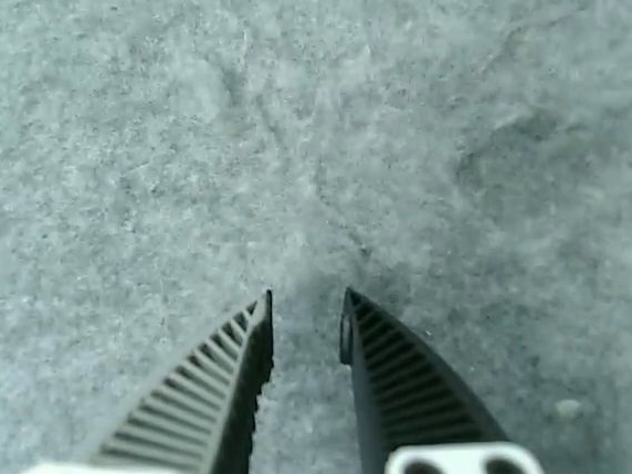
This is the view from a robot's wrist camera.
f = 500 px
How far back from the lens is the spot at pixel column 101, row 414?

about 141 mm

please estimate depth for the spot at pixel column 332, row 319

about 141 mm

Find the depth of the spot at pixel column 512, row 309.

about 137 mm

Taking 400 mm as the threshold, is the spot at pixel column 39, row 85 beyond it from the camera?

nope

What depth does the camera see the spot at pixel column 8, row 140 at?

about 164 mm

How long would a straight line from the spot at pixel column 3, row 192 to the spot at pixel column 101, row 414 be?

about 77 mm

Camera-to-spot at pixel column 3, row 192 range?

about 161 mm

